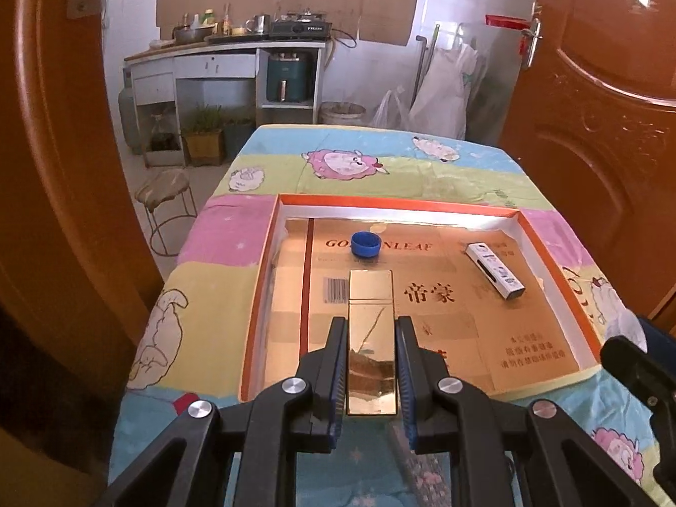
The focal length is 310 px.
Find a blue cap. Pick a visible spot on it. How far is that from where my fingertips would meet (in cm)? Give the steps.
Where the fingertips would meet: pixel (373, 326), depth ≈ 13.1 cm
Blue cap: pixel (366, 244), depth ≈ 31.3 cm
Ahead = object depth - fingertip depth = 31.3 - 13.1 = 18.2 cm
Right of the fingertips ≈ -0.7 cm
Down from the fingertips ≈ -3.6 cm
Straight-line distance = √(ahead² + right² + down²) = √(18.2² + (-0.7)² + (-3.6)²) = 18.6 cm
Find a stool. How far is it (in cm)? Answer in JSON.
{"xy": [167, 196], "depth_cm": 97.4}
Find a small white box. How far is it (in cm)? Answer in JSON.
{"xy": [495, 270], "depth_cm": 30.2}
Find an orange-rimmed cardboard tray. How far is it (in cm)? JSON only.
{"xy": [494, 330], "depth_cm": 26.1}
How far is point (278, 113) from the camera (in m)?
1.576
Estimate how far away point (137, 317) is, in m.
0.201
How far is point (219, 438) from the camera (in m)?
0.062
